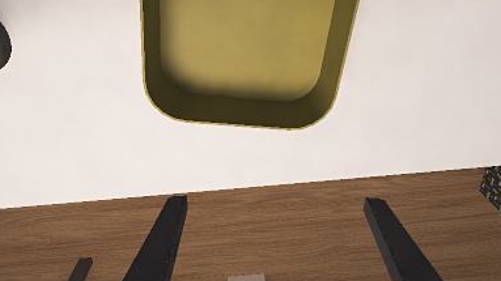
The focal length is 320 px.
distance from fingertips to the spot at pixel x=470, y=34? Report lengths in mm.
412 millimetres

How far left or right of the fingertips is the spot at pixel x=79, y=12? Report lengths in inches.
8.3 inches to the left

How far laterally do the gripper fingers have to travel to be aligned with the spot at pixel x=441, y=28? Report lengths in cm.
22.7 centimetres to the right

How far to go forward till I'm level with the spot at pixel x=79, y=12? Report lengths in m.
0.297 metres

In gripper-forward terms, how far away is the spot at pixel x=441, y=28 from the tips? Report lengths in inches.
12.3 inches

